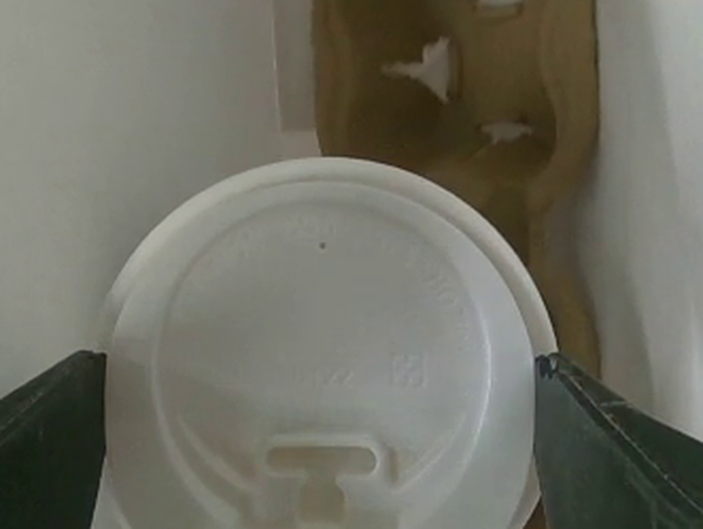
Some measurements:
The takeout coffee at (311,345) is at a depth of 5.6 inches.
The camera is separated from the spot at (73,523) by 4.9 inches.
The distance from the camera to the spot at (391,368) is 5.7 inches.
